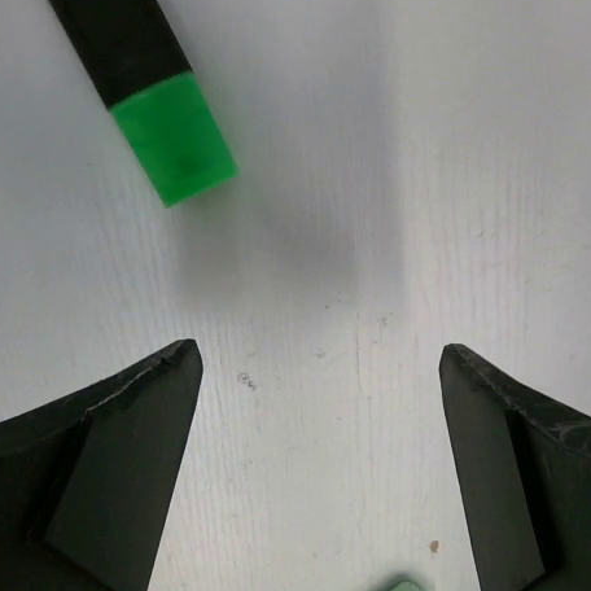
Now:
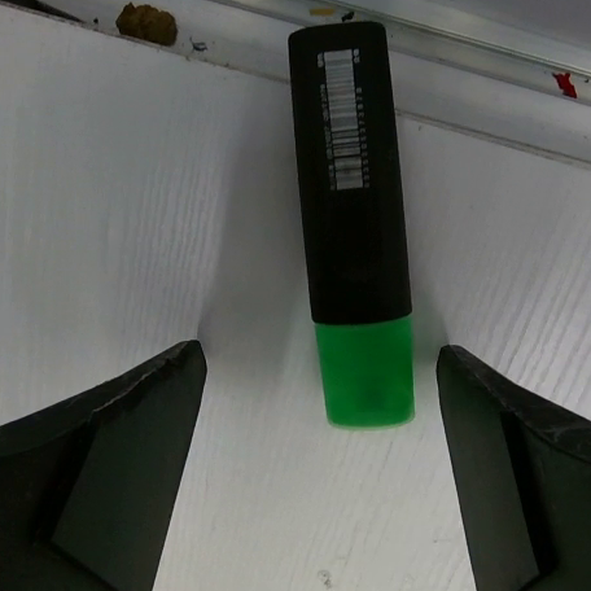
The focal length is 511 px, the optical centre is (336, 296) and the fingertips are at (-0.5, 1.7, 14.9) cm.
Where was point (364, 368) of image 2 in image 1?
[168, 136]
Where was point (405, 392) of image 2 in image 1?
[215, 146]
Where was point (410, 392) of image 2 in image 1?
[221, 143]
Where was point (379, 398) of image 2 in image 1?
[193, 162]
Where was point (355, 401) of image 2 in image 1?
[171, 173]
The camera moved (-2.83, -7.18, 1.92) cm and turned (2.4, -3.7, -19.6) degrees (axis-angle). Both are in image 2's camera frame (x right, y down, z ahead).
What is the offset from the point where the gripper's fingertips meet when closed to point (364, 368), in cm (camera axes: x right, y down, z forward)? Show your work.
In image 1: (168, 136)
Lens distortion: small
Without the rotation = (168, 136) rotated by (-2.4, 3.7, 19.6) degrees = (263, 121)
Disparity in y = 121 - 368 = -247 px
Pixels from centre = 121 - 296 = -175 px
Depth = (focal length * move down - pixels from centre * move ahead) / disparity = (511 * (-7.18) - (-175) * 1.92) / (-247) = (-3668.98 - (-336)) / (-247) = -3332.98 / (-247) = 13.5 cm
Right of the camera = (x - centre x) * depth / focal length = (364 - 336) * 13.5 / 511 = 0.7 cm
Down from the camera = (y - centre y) * depth / focal length = (368 - 296) * 13.5 / 511 = 1.9 cm
From the fingertips = (right, down, depth) - fingertips = (0.7, 1.9, 13.5) - (-0.5, 1.7, 14.9) = (1.2, 0.2, -1.4) cm
Would closing now pinch that exact spot? yes
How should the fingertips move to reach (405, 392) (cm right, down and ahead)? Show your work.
In image 1: (215, 146)
Lens distortion: small
Without the rotation = (215, 146) rotated by (-2.4, 3.7, 19.6) degrees = (302, 144)
Disparity in y = 144 - 392 = -248 px
Pixels from centre = 144 - 296 = -152 px
Depth = (focal length * move down - pixels from centre * move ahead) / disparity = (511 * (-7.18) - (-152) * 1.92) / (-248) = (-3668.98 - (-291.84)) / (-248) = -3377.14 / (-248) = 13.6 cm
Right of the camera = (x - centre x) * depth / focal length = (405 - 336) * 13.6 / 511 = 1.8 cm
Down from the camera = (y - centre y) * depth / focal length = (392 - 296) * 13.6 / 511 = 2.6 cm
From the fingertips = (right, down, depth) - fingertips = (1.8, 2.6, 13.6) - (-0.5, 1.7, 14.9) = (2.3, 0.9, -1.3) cm
Would closing now pinch that exact spot? maybe
